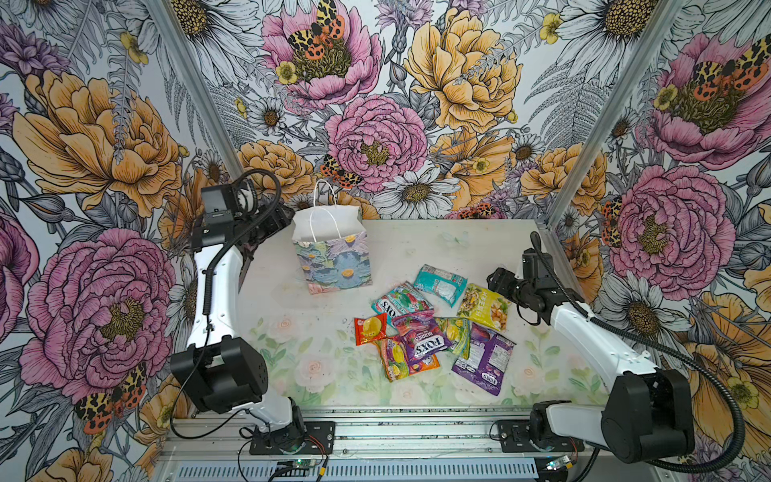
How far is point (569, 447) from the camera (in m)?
0.74
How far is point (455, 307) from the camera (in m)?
0.99
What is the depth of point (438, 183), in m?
1.14
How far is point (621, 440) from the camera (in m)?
0.43
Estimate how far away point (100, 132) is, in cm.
58.7
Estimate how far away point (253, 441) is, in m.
0.75
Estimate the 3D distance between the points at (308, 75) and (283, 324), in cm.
73.7
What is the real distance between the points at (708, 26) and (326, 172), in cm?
103.7
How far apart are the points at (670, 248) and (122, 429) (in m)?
1.30
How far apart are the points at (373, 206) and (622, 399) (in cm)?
97.0
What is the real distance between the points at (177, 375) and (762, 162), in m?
1.03
